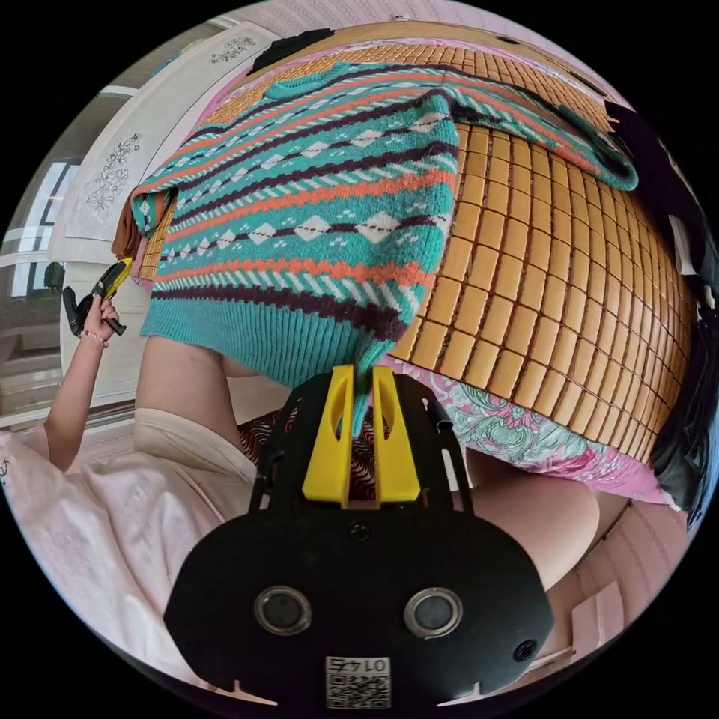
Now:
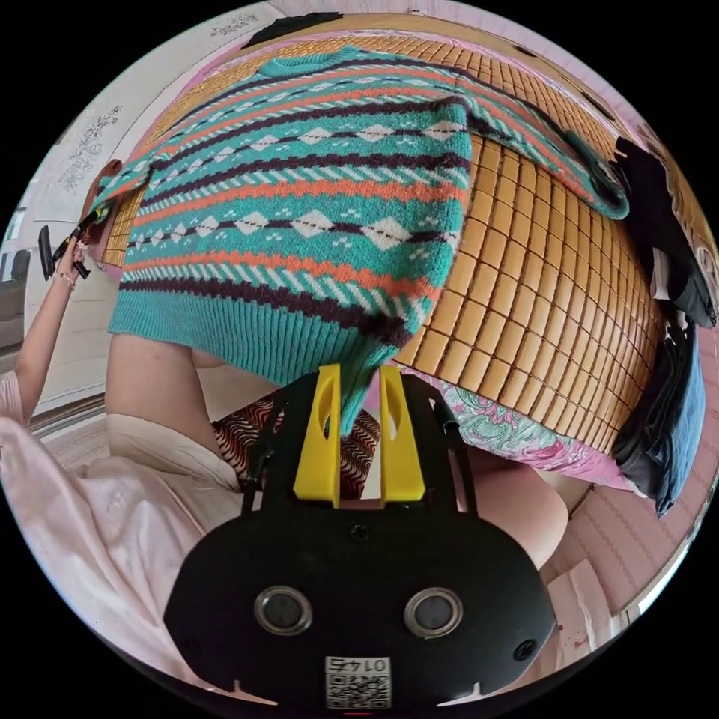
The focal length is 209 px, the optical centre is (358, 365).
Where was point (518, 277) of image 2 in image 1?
[523, 257]
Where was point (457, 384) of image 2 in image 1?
[462, 380]
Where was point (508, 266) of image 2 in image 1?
[510, 246]
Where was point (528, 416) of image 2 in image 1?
[550, 418]
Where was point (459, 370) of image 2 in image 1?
[463, 364]
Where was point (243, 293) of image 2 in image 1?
[253, 295]
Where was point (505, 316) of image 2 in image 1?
[513, 300]
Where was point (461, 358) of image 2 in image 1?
[464, 350]
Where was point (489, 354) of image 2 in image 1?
[497, 345]
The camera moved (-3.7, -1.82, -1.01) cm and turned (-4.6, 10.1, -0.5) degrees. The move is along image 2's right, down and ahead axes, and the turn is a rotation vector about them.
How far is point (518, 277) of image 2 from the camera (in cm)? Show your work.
Match in image 1: (523, 257)
Lens distortion: too large to triangulate
Estimated depth ~ 15.8 cm
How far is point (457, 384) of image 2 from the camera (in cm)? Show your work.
Match in image 1: (462, 380)
Lens distortion: too large to triangulate
Estimated depth ~ 18.4 cm
